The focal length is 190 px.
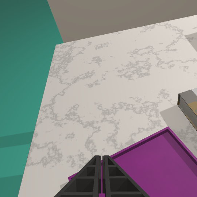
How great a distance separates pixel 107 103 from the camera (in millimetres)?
312

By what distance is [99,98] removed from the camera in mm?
324

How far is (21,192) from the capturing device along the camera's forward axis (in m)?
0.24

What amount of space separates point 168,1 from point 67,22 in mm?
305

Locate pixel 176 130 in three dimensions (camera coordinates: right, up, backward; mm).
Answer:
(105, -43, -249)

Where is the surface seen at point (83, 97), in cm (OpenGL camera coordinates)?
(-2.6, 0.2, -33.4)

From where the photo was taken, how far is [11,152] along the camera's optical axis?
3.428 ft

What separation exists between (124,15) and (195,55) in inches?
11.76

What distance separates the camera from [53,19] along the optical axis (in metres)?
2.33

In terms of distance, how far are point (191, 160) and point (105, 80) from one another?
200mm

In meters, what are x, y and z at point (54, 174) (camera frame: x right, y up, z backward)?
(-0.056, -0.098, -0.244)

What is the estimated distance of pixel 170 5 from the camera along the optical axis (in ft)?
1.81

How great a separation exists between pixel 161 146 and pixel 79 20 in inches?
18.70

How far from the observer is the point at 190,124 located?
25.0 centimetres

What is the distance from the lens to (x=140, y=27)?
467 mm

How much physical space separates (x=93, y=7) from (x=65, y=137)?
0.42 meters

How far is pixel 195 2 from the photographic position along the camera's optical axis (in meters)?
0.55
